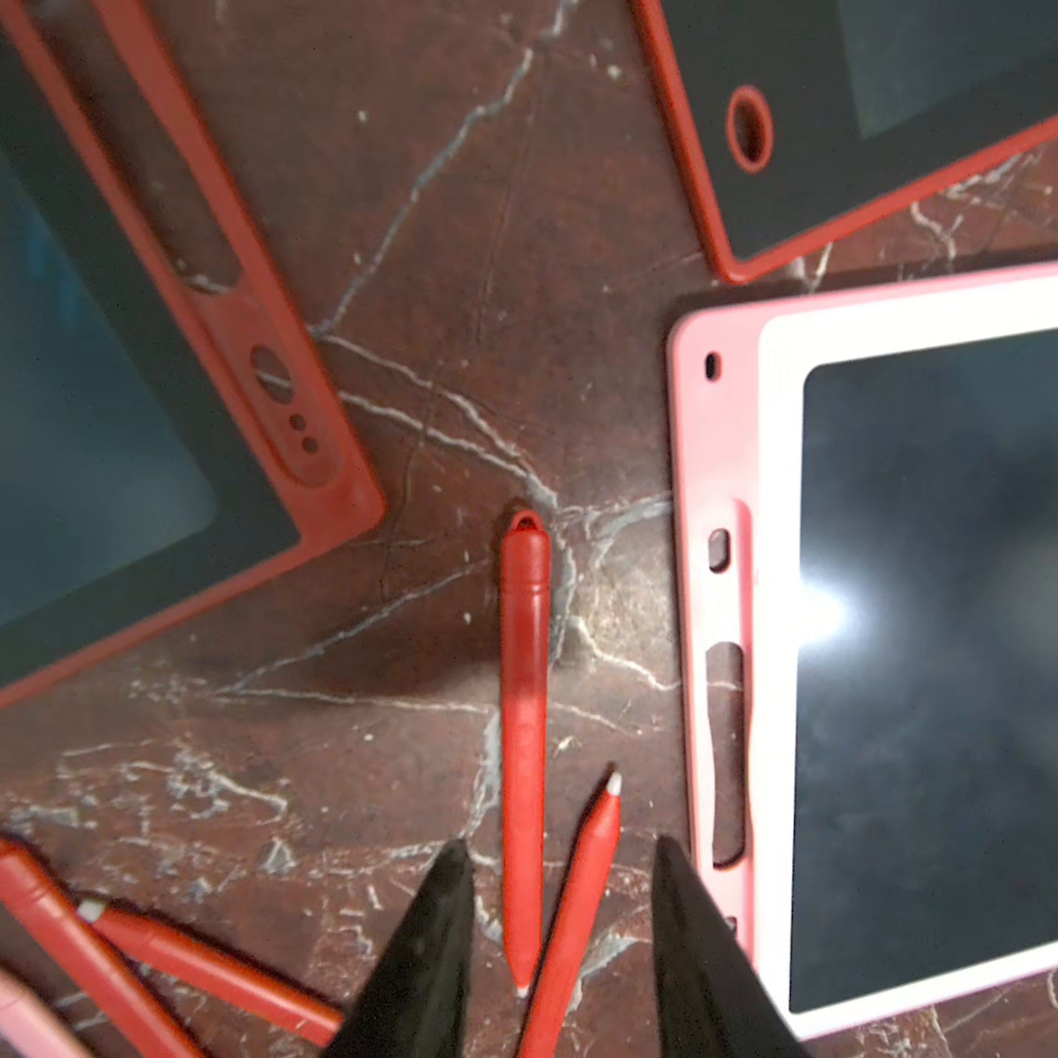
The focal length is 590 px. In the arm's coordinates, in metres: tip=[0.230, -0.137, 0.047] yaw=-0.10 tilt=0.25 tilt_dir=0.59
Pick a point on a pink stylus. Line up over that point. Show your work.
Pink stylus: at (5, 1001)
Going straight down, the gripper lands at: (532, 738)
Gap right in the picture ~ -0.112 m
Gap up in the picture ~ -0.048 m
Picture right, in the arm's axes = (cos(yaw), sin(yaw)) = (cos(-0.10), sin(-0.10)) = (0.995, -0.100)
Picture up, in the arm's axes = (-sin(yaw), cos(yaw)) = (0.100, 0.995)
Move = gap right * picture right + gap up * picture up = -0.112 * (0.995, -0.100) + (-0.048) * (0.100, 0.995) = (-0.116, -0.037) m
Goal = tip + move = (0.230, -0.137) + (-0.116, -0.037) = (0.114, -0.174) m
Distance to move = sqrt((-0.116)**2 + (-0.037)**2) = 0.122 m
Lined up already (within 0.02 m)? 0.122 >= 0.02, so no
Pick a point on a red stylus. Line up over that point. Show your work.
Red stylus: at (528, 541)
Going straight down, the gripper lands at: (532, 738)
Gap right in the picture ~ 0.000 m
Gap up in the picture ~ 0.041 m
Picture right, in the arm's axes = (cos(yaw), sin(yaw)) = (cos(-0.10), sin(-0.10)) = (0.995, -0.100)
Picture up, in the arm's axes = (-sin(yaw), cos(yaw)) = (0.100, 0.995)
Move = gap right * picture right + gap up * picture up = 0.000 * (0.995, -0.100) + 0.041 * (0.100, 0.995) = (0.004, 0.041) m
Goal = tip + move = (0.230, -0.137) + (0.004, 0.041) = (0.234, -0.096) m
Distance to move = sqrt(0.004**2 + 0.041**2) = 0.041 m
Lined up already (within 0.02 m)? 0.041 >= 0.02, so no
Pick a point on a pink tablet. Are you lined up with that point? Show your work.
Pink tablet: at (1046, 490)
Going straight down, the gripper lands at: (532, 738)
Gap right in the picture ~ 0.111 m
Gap up in the picture ~ 0.045 m
Picture right, in the arm's axes = (cos(yaw), sin(yaw)) = (cos(-0.10), sin(-0.10)) = (0.995, -0.100)
Picture up, in the arm's axes = (-sin(yaw), cos(yaw)) = (0.100, 0.995)
Move = gap right * picture right + gap up * picture up = 0.111 * (0.995, -0.100) + 0.045 * (0.100, 0.995) = (0.115, 0.034) m
Goal = tip + move = (0.230, -0.137) + (0.115, 0.034) = (0.345, -0.103) m
Distance to move = sqrt(0.115**2 + 0.034**2) = 0.120 m
Lined up (within 0.02 m)? 0.120 >= 0.02, so no
